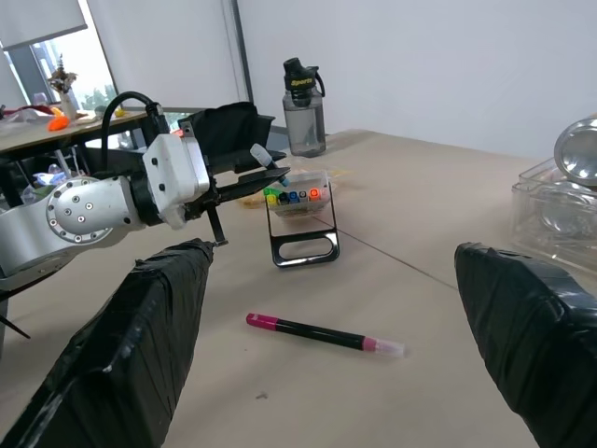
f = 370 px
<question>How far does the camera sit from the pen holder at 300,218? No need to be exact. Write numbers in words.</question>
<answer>Forty-eight centimetres</answer>
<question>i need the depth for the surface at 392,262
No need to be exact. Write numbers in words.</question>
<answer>Thirty-nine centimetres</answer>
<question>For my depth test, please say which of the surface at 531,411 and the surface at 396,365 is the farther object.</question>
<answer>The surface at 396,365</answer>
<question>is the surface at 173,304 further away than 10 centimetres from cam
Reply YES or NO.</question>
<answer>NO</answer>
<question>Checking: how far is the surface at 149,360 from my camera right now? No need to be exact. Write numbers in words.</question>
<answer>Six centimetres</answer>
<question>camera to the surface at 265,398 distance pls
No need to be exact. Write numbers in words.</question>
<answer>Twenty-seven centimetres</answer>
